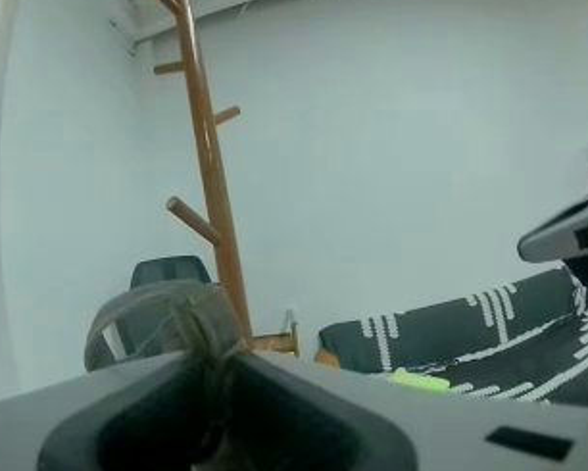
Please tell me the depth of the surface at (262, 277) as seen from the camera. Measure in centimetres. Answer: around 170.0 cm
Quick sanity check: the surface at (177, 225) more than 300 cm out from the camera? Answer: no
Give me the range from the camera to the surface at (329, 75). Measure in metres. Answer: around 1.734 m
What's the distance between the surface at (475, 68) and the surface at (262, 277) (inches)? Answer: around 76.8 in
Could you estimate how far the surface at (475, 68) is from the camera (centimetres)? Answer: around 170.0 cm
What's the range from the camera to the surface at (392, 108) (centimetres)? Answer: around 171.2 cm
